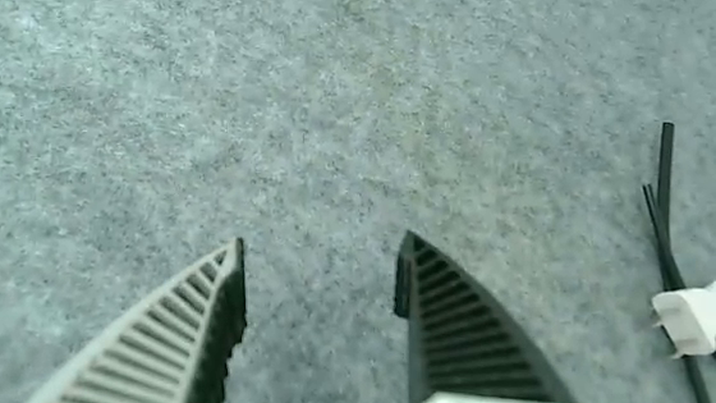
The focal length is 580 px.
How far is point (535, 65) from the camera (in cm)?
28.0
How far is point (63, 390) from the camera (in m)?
0.084
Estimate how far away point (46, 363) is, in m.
0.171
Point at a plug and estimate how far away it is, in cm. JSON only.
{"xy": [685, 312], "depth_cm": 21.7}
